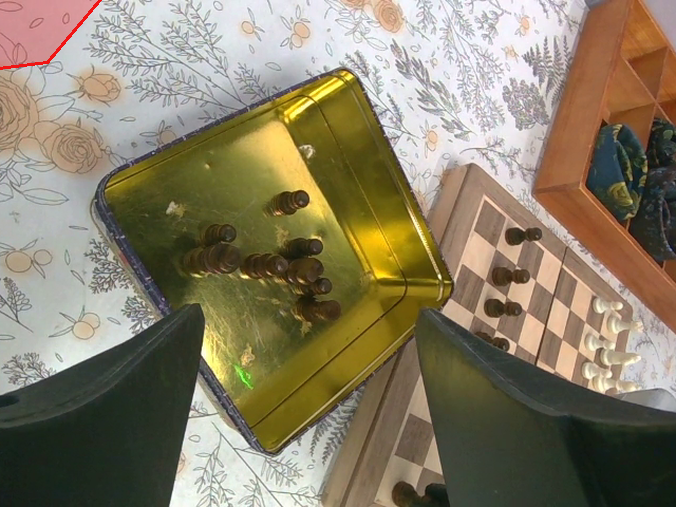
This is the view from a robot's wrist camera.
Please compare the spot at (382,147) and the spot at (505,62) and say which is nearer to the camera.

The spot at (382,147).

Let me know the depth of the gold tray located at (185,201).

27 centimetres.

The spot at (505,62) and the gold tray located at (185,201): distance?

34 centimetres.

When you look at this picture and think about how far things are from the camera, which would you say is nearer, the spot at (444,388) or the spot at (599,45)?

The spot at (444,388).

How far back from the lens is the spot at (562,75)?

50 centimetres.

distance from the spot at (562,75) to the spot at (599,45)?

5 centimetres.

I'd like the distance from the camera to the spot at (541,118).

47 centimetres.

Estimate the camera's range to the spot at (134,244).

25 centimetres.

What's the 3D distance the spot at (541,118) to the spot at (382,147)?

26 centimetres.

